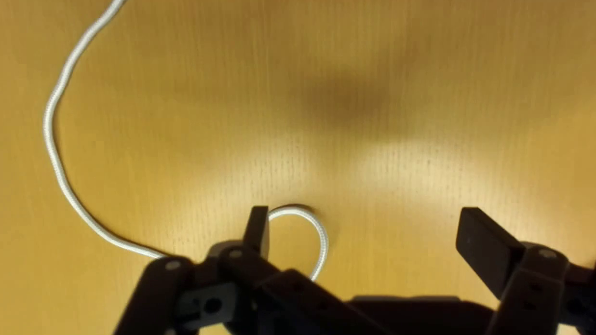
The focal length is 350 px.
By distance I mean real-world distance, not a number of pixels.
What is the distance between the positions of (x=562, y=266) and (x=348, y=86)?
197mm

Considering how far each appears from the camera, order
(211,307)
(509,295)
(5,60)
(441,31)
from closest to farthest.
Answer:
(509,295)
(211,307)
(441,31)
(5,60)

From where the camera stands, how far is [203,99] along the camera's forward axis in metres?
0.290

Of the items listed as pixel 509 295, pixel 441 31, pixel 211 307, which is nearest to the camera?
pixel 509 295

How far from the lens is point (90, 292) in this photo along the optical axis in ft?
1.151

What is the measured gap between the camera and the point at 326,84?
0.278 metres

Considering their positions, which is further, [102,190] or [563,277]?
[102,190]

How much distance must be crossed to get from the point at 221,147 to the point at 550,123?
0.850 ft

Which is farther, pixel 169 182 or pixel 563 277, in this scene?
pixel 169 182

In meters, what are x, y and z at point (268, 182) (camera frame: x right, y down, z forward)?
(-0.025, 0.013, 0.302)

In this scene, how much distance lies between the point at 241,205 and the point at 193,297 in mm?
203

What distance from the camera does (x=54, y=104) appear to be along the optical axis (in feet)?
0.990

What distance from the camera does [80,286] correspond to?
0.350 metres

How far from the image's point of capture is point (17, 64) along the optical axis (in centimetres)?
29.7

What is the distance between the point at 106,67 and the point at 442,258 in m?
0.324

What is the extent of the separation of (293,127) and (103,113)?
162mm

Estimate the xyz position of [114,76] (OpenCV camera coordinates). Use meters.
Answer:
(-0.151, -0.075, 0.292)

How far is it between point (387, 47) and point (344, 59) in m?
0.033

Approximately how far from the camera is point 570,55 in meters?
0.257

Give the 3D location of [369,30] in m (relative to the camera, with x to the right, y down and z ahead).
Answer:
(0.053, -0.103, 0.265)

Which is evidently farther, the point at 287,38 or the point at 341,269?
the point at 341,269

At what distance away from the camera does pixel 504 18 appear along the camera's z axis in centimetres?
25.5

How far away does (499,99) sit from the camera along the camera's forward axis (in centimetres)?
26.9
